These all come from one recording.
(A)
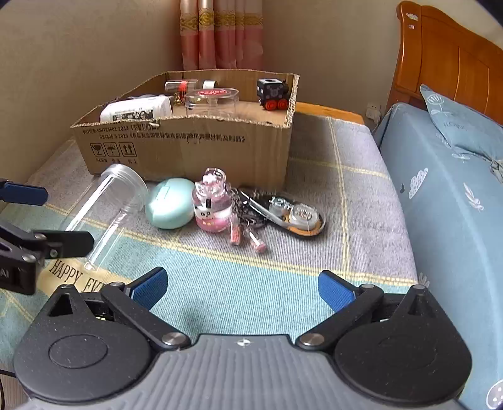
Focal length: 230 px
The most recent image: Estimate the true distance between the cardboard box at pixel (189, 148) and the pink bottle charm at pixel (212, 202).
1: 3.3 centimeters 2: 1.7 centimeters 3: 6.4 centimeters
3

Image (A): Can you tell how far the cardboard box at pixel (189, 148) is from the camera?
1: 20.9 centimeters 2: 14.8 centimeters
1

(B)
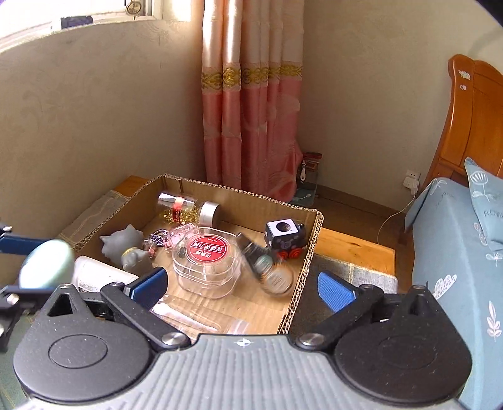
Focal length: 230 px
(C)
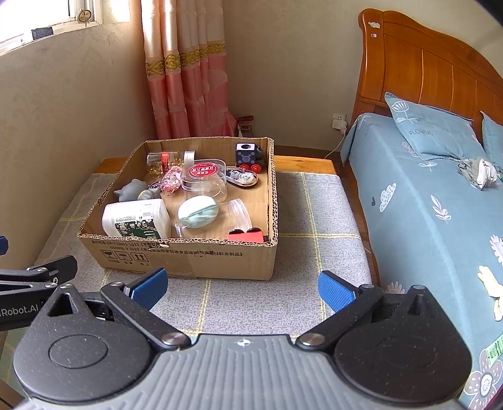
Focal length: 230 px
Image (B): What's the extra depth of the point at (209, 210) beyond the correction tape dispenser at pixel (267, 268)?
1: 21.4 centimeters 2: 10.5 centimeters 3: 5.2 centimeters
3

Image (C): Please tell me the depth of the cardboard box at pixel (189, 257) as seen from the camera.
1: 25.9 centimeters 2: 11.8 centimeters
1

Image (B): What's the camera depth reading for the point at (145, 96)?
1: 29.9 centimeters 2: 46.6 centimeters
2

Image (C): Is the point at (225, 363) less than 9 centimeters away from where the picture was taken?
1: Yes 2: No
1

